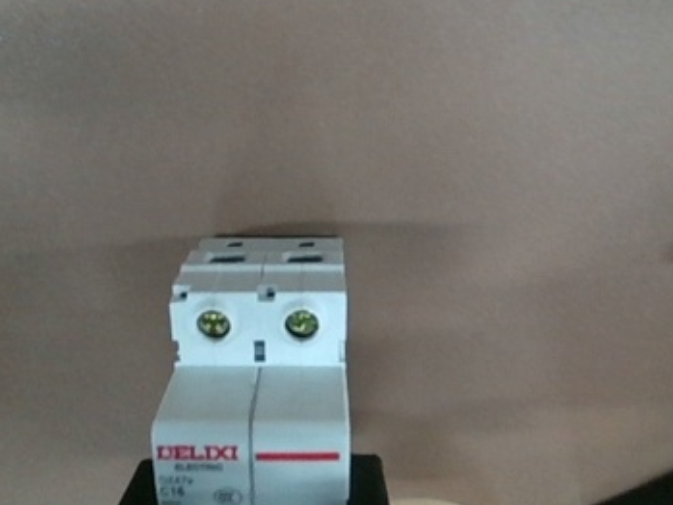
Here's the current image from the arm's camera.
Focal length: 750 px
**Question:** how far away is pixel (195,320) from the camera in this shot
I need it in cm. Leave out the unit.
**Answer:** 15.0

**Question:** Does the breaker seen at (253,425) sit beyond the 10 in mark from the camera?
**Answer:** no

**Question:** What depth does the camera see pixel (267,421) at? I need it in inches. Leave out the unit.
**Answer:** 5.4

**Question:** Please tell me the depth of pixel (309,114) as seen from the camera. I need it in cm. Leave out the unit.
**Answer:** 17.9

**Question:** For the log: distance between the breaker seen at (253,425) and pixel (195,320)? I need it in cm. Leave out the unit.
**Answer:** 2.6

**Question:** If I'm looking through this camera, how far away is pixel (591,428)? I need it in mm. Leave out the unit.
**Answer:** 210

